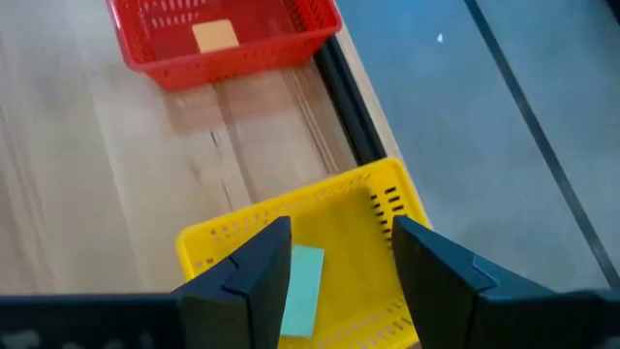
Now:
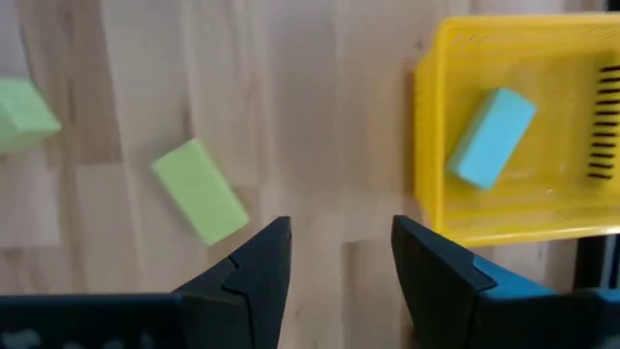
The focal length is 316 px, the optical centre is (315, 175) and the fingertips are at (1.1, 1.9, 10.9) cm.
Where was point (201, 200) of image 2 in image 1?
out of view
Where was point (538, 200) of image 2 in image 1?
[358, 327]
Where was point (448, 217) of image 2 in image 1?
out of view
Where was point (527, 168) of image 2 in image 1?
[338, 297]
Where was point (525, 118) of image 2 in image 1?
[319, 260]
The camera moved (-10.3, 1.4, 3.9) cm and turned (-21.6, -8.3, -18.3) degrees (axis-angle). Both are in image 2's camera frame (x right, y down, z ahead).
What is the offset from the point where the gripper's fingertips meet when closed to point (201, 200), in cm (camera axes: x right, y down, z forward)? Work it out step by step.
Same point in image 1: out of view, so can't triangulate
Depth ≈ 18.9 cm
Right of the camera = (x − centre x) × depth / focal length = (201 − 315) × 18.9 / 316 = -6.8 cm
Down from the camera = (y − centre y) × depth / focal length = (200 − 175) × 18.9 / 316 = 1.5 cm
From the fingertips = (right, down, depth) − fingertips = (-6.8, 1.5, 18.9) − (1.1, 1.9, 10.9) = (-7.9, -0.4, 8.0) cm
Between the fingers? no
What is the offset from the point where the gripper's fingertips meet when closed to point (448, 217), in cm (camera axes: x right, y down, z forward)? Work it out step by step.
Same point in image 1: out of view, so can't triangulate
Depth ≈ 20.8 cm
Right of the camera = (x − centre x) × depth / focal length = (448 − 315) × 20.8 / 316 = 8.8 cm
Down from the camera = (y − centre y) × depth / focal length = (217 − 175) × 20.8 / 316 = 2.8 cm
From the fingertips = (right, down, depth) − fingertips = (8.8, 2.8, 20.8) − (1.1, 1.9, 10.9) = (7.7, 0.9, 9.9) cm
Between the fingers? no
